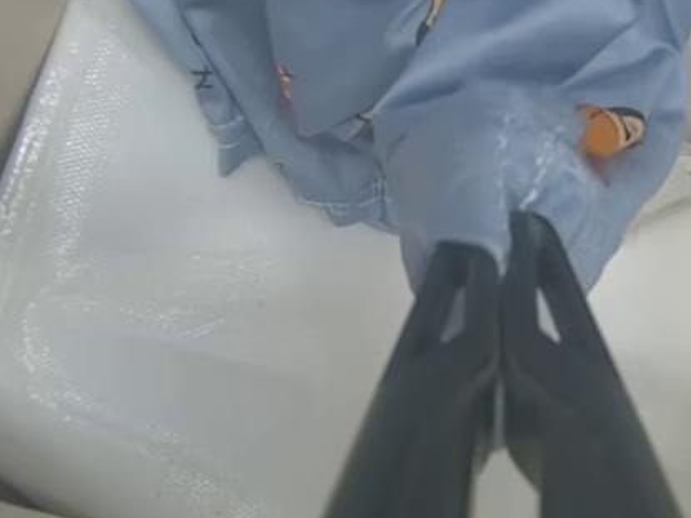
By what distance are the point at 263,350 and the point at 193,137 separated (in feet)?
0.243

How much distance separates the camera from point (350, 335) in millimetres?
297

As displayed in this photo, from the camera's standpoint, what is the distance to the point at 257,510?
0.917 feet

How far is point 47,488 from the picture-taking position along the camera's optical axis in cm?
26.6

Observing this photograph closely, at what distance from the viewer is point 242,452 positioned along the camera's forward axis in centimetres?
28.5

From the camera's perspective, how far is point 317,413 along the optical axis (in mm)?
295

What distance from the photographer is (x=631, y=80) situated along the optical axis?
0.136 meters

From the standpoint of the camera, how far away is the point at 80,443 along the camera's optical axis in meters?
0.271

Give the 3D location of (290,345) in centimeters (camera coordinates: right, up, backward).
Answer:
(-1.7, -2.9, -29.4)

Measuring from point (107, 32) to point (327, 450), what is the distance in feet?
0.498

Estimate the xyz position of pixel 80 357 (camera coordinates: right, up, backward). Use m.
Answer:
(-0.078, -0.029, -0.276)

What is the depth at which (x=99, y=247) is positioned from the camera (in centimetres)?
27.9

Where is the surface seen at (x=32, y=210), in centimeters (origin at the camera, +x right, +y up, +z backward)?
(-9.1, 1.5, -27.0)

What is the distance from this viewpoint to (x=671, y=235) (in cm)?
30.1
